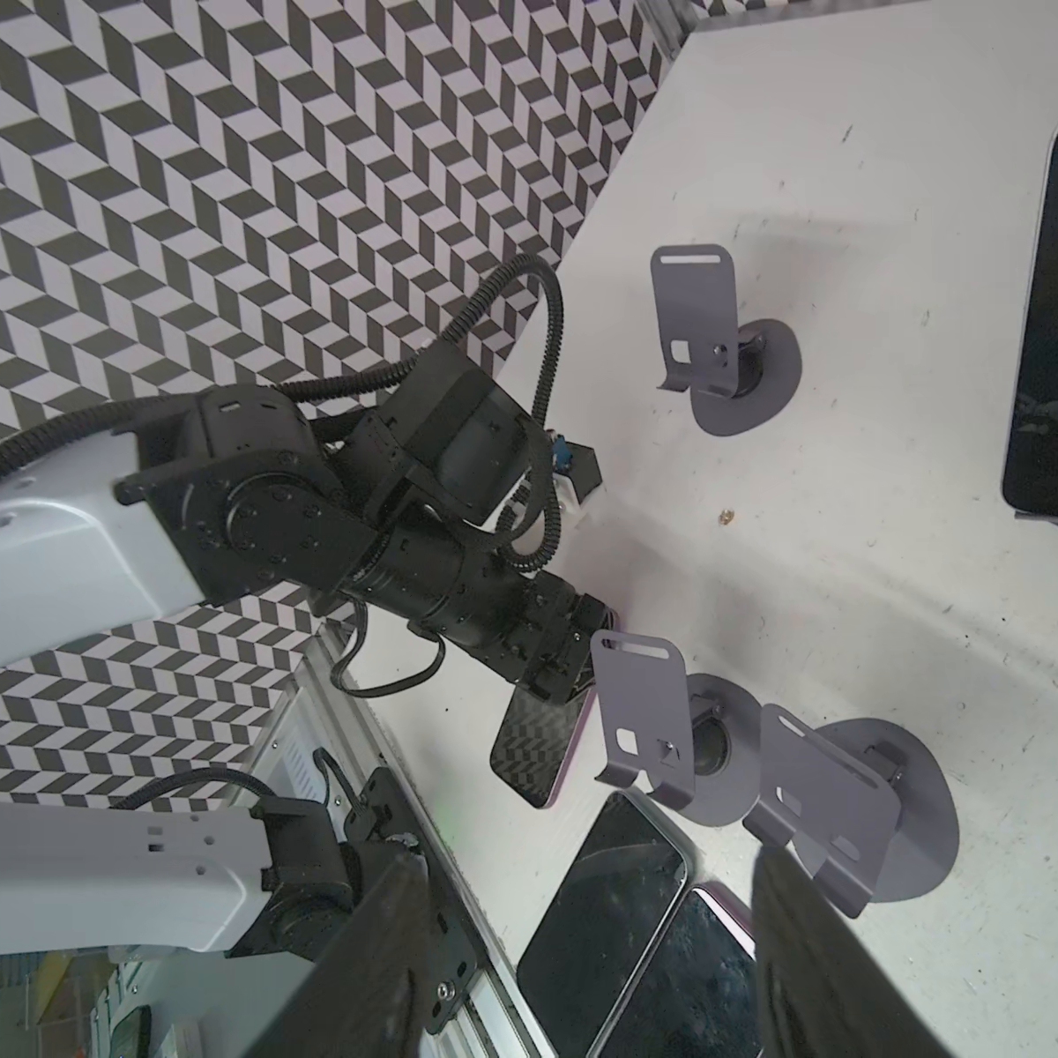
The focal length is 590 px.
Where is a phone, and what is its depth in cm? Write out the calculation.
Location: (623, 883)
Edge pixels: (552, 901), (648, 953)
Size in the image = sqrt((648 - 552)^2 + (953 - 901)^2) = 109 px
Real size: about 6.6 cm
Depth = focal length * real size / size in the image = 590 * 6.6 / 109 = 35.7 cm
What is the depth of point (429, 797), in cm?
48.4
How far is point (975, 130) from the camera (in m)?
0.38
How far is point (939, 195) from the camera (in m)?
0.38
